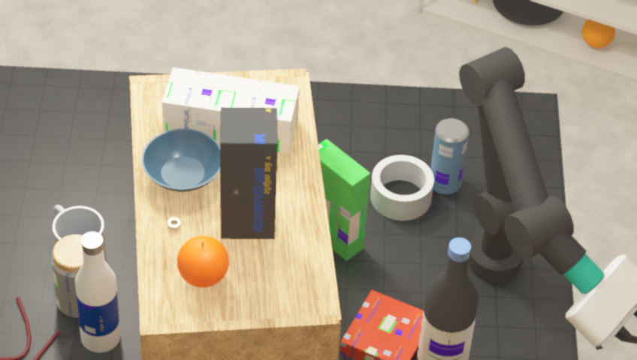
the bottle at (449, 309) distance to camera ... 251 cm
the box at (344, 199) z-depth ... 272 cm
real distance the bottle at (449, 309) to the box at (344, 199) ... 30 cm
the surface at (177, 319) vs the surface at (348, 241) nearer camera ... the surface at (177, 319)
